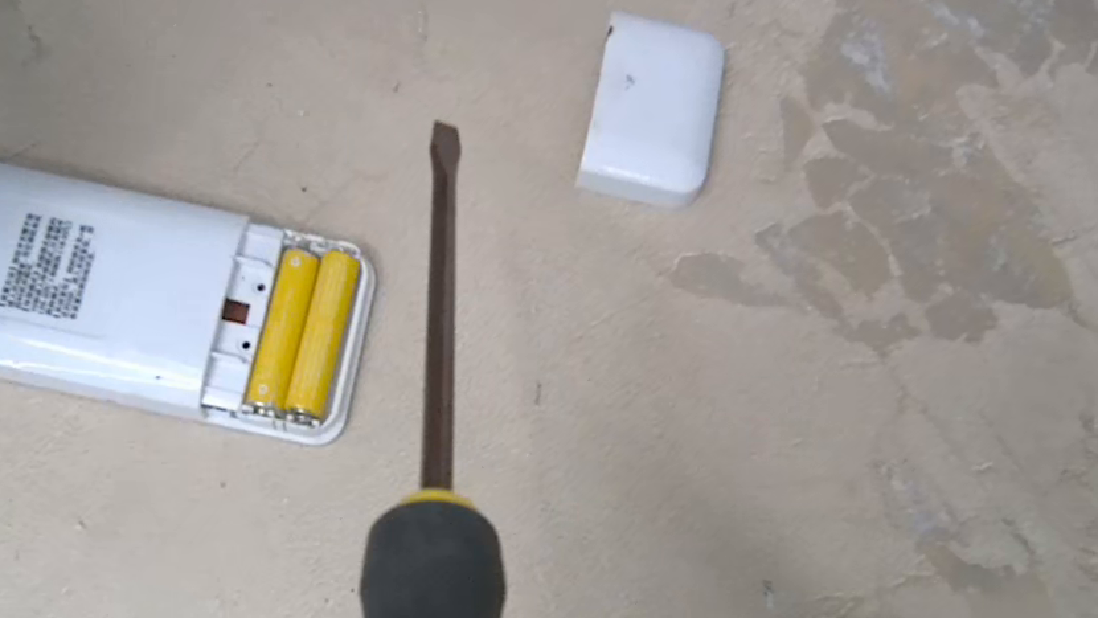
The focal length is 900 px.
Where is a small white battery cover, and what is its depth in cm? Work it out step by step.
Pixel: (647, 148)
Edge pixels: (637, 200), (673, 24)
Size in the image = √((673 − 637)² + (200 − 24)²) = 180 px
Actual size ≈ 5.4 cm
Distance from the camera = focal length × actual size / size in the image = 900 × 5.4 / 180 = 27.0 cm
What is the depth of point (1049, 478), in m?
0.25
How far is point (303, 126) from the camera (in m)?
0.27
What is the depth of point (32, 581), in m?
0.23
